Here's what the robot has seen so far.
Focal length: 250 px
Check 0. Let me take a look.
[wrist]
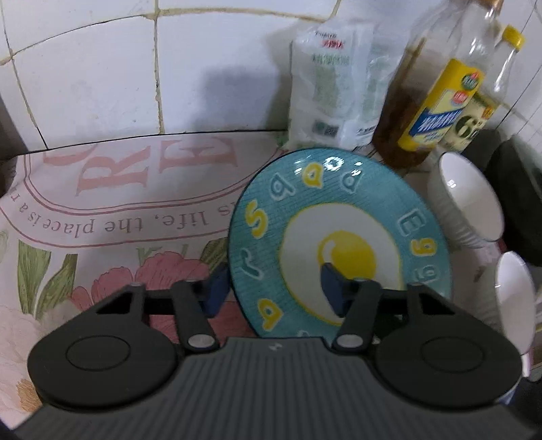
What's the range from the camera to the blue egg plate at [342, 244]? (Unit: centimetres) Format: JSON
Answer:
{"value_cm": 20.8}
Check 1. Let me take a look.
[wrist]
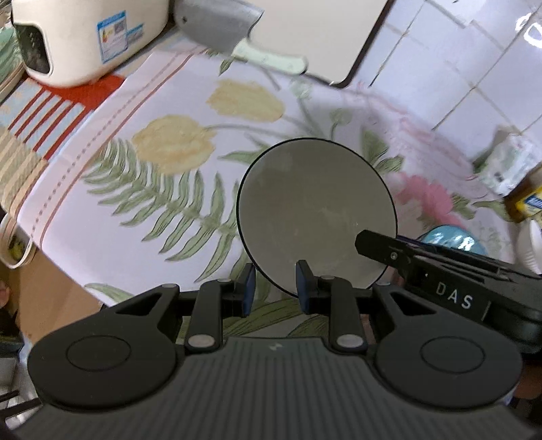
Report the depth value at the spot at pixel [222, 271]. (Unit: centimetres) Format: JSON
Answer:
{"value_cm": 21.6}
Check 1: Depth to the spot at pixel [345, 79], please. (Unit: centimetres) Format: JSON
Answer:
{"value_cm": 33.0}
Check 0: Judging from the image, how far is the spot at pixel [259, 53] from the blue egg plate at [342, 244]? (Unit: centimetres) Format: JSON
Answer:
{"value_cm": 18.2}
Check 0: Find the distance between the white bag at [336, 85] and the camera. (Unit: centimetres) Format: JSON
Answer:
{"value_cm": 18.6}
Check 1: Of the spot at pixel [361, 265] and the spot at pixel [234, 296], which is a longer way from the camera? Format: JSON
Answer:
{"value": "spot at pixel [361, 265]"}
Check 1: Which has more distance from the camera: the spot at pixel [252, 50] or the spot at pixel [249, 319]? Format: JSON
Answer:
{"value": "spot at pixel [252, 50]"}
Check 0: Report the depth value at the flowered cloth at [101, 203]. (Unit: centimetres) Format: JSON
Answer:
{"value_cm": 18.6}
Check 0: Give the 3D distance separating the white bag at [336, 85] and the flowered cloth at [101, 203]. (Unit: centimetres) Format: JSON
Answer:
{"value_cm": 22.5}
